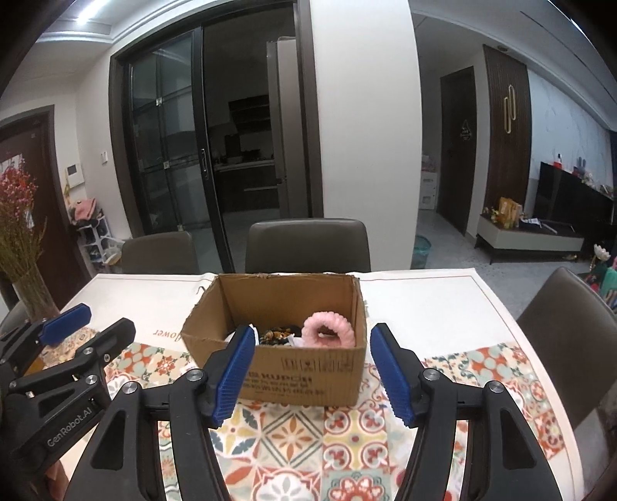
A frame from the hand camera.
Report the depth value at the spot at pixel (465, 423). Close to 244 mm.
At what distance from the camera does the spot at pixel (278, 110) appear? 1286 mm, roughly.
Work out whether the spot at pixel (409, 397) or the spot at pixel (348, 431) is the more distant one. The spot at pixel (348, 431), by depth.
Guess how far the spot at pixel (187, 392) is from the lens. Depth: 71 mm.
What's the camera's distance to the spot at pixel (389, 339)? It's about 108 mm away.
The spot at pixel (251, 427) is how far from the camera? Close to 284 mm.
